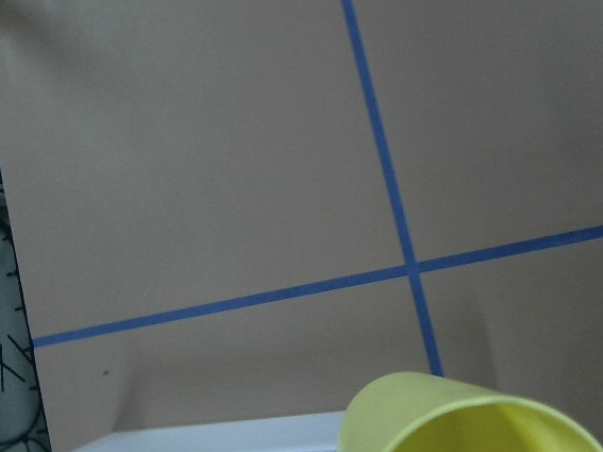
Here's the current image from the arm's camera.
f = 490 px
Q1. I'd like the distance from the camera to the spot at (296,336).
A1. Around 454 millimeters.

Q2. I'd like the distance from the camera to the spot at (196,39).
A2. Around 487 millimeters.

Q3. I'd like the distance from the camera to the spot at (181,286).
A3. Around 482 millimeters.

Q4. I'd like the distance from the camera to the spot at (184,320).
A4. Around 480 millimeters.

